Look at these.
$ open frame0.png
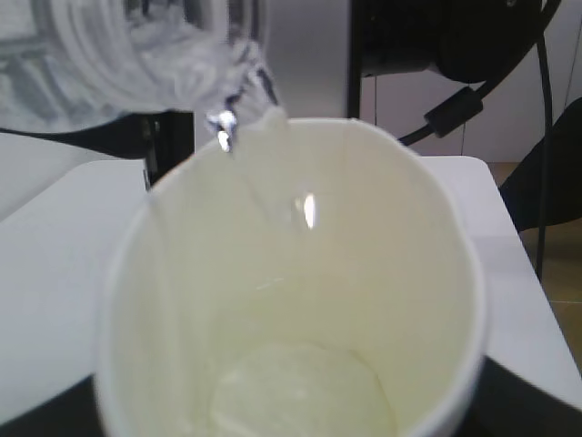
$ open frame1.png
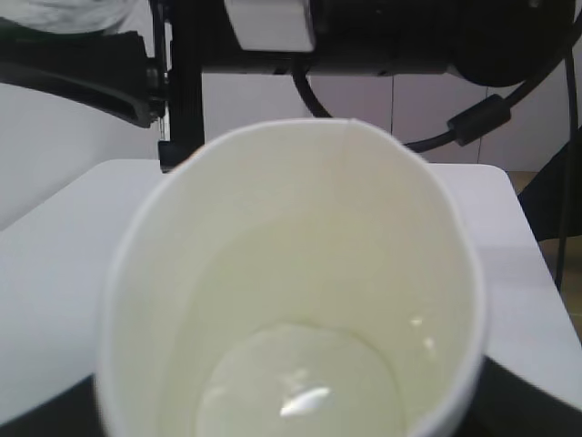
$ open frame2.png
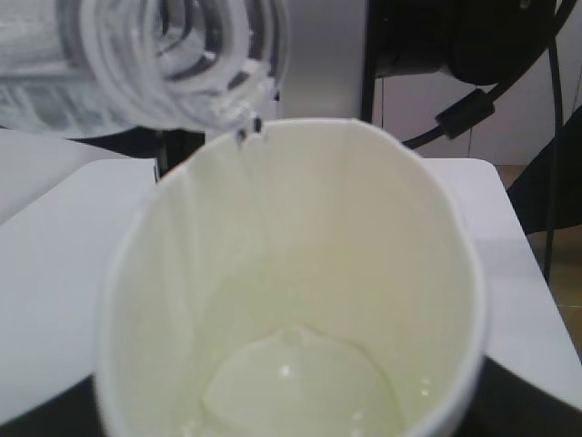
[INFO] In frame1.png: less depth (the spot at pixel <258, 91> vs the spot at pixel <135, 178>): The spot at pixel <135, 178>.
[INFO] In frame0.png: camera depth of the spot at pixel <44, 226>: 52.3cm.
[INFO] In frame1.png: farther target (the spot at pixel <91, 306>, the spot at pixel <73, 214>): The spot at pixel <73, 214>.
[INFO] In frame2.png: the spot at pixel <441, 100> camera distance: 183.5cm.
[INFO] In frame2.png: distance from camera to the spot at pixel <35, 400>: 30.8cm.
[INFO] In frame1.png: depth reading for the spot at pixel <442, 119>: 180.6cm.
